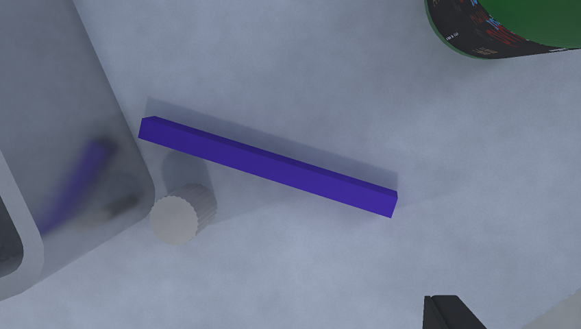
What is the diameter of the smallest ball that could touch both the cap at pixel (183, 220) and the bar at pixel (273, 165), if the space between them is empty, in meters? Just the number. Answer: 0.019
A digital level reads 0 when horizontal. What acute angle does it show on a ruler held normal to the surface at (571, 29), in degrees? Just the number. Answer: 26
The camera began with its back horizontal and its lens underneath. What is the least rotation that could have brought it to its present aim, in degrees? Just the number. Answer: 14
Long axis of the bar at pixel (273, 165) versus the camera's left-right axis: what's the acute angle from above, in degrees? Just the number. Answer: 16
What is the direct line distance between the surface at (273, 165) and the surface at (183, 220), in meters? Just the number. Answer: 0.054
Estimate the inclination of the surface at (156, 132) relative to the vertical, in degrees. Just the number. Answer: 90
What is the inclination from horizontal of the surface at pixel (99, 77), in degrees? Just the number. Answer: 90
